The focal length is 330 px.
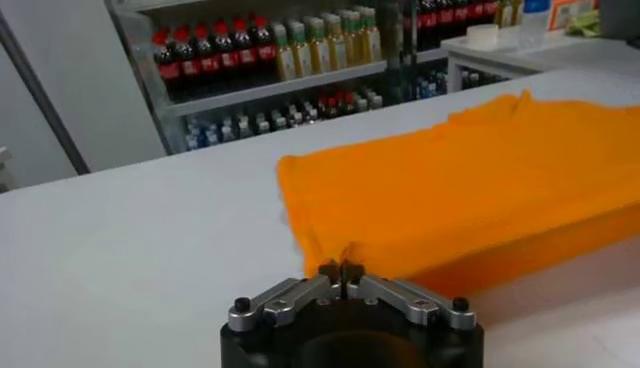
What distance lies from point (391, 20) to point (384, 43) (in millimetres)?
100

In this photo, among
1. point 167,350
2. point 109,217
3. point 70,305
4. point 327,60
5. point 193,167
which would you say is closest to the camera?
point 167,350

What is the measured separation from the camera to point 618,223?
0.952 ft

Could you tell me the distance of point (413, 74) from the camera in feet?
4.307

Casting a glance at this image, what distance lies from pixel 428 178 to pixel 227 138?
104.9 centimetres

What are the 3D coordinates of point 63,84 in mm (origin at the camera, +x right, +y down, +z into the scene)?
(-1273, -519, 1619)

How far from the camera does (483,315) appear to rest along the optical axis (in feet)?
0.847

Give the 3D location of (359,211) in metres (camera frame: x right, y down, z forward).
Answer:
(0.046, 0.026, 0.386)

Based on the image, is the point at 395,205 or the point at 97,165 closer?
the point at 395,205

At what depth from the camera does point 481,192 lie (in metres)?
0.383

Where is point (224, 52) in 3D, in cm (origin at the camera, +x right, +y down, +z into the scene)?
(-34.9, -49.7, 119.6)

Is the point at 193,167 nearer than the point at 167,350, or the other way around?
the point at 167,350

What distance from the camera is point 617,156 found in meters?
0.403

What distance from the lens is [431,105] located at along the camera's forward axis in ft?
2.138

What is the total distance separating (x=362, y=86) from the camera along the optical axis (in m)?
1.569

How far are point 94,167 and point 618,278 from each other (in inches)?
86.45

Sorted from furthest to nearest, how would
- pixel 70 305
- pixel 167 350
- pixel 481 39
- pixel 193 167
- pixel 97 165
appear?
pixel 97 165 → pixel 481 39 → pixel 193 167 → pixel 70 305 → pixel 167 350

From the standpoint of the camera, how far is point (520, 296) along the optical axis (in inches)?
10.53

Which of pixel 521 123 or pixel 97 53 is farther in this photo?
pixel 97 53

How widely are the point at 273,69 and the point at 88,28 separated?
0.982 meters

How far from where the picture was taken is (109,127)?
5.782ft

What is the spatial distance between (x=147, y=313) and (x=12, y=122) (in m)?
1.970

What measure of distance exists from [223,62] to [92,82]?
0.905 meters
